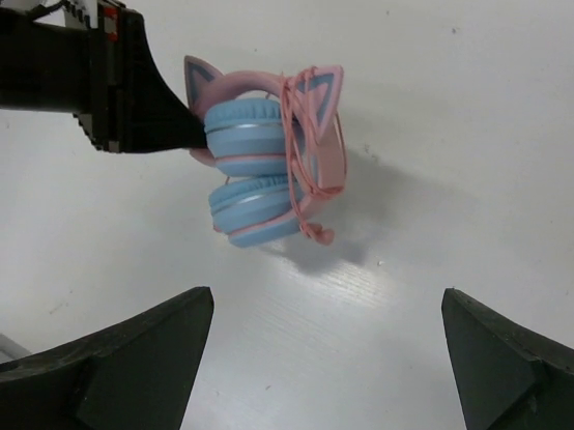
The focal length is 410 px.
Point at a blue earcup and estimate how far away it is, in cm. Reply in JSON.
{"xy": [242, 126], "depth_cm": 29.5}
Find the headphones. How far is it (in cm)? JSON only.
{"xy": [284, 145], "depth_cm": 29.9}
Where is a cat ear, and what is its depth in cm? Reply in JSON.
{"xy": [323, 87], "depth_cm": 27.8}
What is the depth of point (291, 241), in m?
0.45
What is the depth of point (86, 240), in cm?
50.3
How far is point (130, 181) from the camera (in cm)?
50.4
